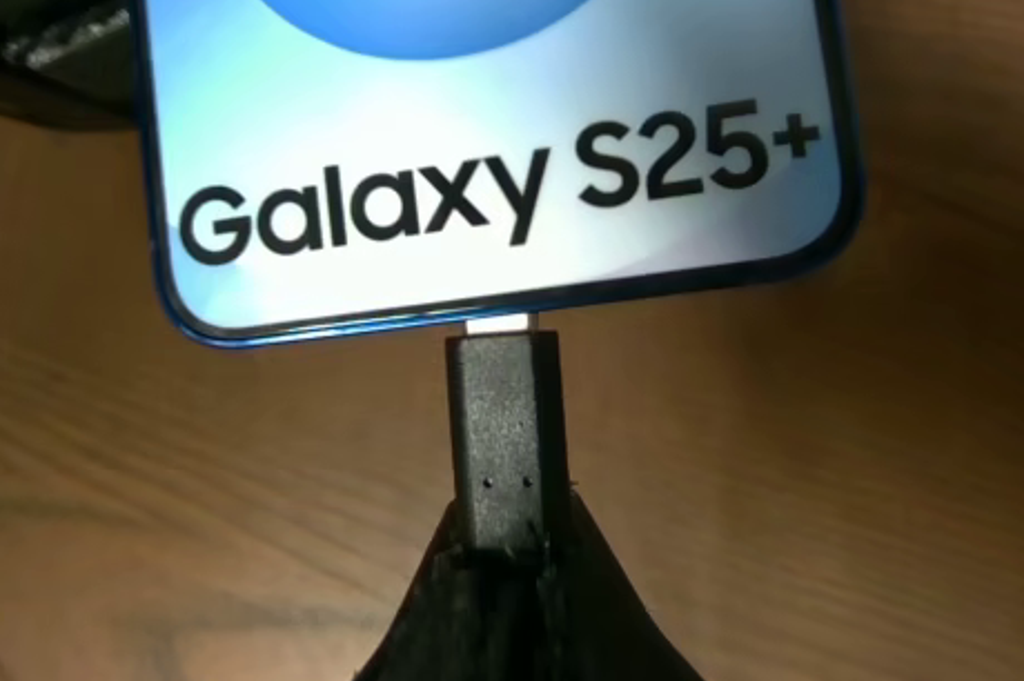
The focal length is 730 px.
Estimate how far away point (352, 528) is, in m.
0.259
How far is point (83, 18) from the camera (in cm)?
8.9
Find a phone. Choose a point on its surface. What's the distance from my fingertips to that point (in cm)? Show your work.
Where the fingertips would meet: at (494, 563), depth ≈ 9.5 cm
Phone: at (495, 99), depth ≈ 7.6 cm
Forward = object depth - fingertip depth = 7.6 - 9.5 = -1.9 cm
Right of the fingertips ≈ 0.0 cm
Down from the fingertips ≈ -5.6 cm
Distance = √(forward² + right² + down²) = √((-1.9)² + 0.0² + (-5.6)²) = 5.9 cm
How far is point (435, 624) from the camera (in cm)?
6.6
